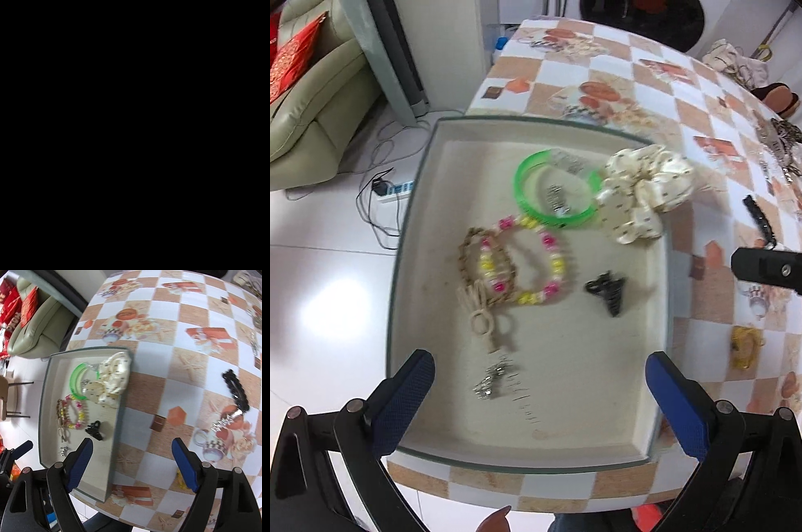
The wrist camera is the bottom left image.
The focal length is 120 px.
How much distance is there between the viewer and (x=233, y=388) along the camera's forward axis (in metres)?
0.156

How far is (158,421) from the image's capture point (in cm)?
19.8

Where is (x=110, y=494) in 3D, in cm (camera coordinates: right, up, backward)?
(-4.4, -20.0, -21.1)

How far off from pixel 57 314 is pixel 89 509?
1.757m

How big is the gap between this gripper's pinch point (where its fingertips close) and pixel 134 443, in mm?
86

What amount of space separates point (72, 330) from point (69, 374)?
45.16 inches

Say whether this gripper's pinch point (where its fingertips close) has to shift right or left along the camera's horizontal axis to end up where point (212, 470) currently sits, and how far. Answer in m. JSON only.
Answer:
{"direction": "right", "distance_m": 0.053}

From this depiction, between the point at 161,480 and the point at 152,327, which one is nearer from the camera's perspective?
the point at 161,480

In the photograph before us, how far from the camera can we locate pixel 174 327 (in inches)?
7.91

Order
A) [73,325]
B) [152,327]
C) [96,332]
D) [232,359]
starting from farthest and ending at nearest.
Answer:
1. [73,325]
2. [96,332]
3. [152,327]
4. [232,359]

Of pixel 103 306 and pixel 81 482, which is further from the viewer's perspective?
pixel 103 306

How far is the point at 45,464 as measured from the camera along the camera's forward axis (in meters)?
0.242

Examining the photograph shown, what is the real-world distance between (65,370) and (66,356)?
3.4 cm

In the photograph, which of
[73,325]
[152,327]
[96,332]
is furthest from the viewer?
[73,325]

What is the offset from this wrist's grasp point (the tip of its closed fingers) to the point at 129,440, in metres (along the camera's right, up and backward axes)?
(-0.004, -0.025, -0.083)

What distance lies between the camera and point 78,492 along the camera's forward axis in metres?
0.230

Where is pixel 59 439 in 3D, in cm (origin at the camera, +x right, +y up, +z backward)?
(-17.6, -9.3, -25.6)

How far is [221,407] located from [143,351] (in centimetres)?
17.0

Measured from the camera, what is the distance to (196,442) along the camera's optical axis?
175mm

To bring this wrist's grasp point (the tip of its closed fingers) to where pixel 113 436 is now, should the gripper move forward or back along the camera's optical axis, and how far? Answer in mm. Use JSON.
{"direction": "forward", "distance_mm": 55}

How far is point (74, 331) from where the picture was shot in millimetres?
280

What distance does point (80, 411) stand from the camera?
0.231 meters

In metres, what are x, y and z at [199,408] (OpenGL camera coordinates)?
(0.110, -0.011, -0.179)

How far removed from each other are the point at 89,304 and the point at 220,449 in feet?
1.584

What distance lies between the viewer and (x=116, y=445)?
0.203 m

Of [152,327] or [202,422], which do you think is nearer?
[202,422]

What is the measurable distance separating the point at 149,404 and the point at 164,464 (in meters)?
0.107
